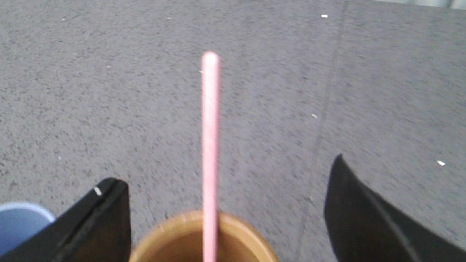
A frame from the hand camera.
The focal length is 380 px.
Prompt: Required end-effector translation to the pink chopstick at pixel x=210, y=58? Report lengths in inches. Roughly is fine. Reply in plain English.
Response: Head 0 inches to the left, 1 inch up and 3 inches forward.

